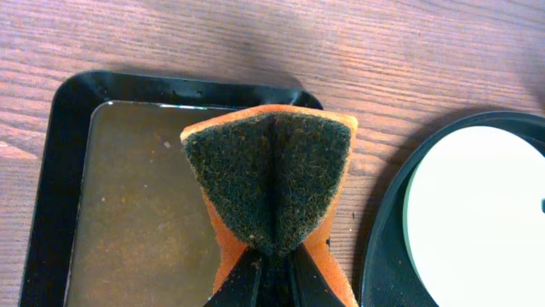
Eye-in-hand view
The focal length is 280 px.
Tell me the distance between the camera and the wet brown floor located at (136, 196).
=> 20.8 centimeters
Is it the folded orange sponge located at (272, 174) or the spot at (157, 20) that's closer to the camera?
=> the folded orange sponge located at (272, 174)
How far does the camera sit from the spot at (481, 152)?
=> 27.3 centimeters
Which would the camera see as farther away: the spot at (100, 157) or the spot at (304, 37)?
=> the spot at (304, 37)
Between the spot at (156, 192) and the spot at (473, 73), which is at greater depth?
=> the spot at (473, 73)
What depth does the camera see the spot at (122, 190) at?
=> 20.7 centimeters
What's the 3D distance the folded orange sponge located at (272, 174) to the wet brown floor located at (136, 196)?
=> 16.0 centimeters
